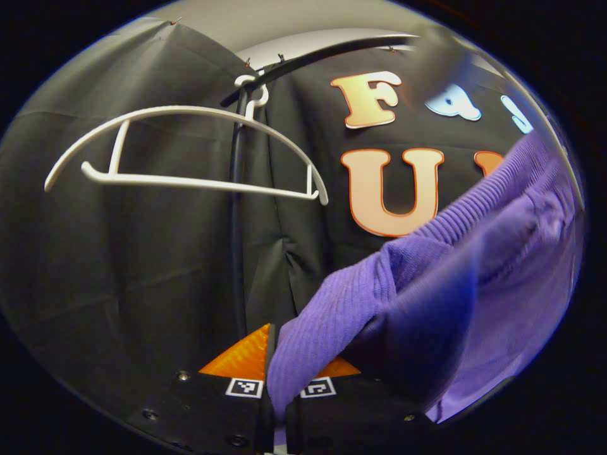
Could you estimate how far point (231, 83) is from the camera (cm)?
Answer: 52.6 centimeters.
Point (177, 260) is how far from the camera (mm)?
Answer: 351 millimeters.
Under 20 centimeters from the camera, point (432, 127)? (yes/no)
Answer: No.
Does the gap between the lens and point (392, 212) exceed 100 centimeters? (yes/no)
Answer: No.
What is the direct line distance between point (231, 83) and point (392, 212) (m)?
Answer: 0.738 meters.
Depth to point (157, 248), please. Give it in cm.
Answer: 30.7 centimeters.
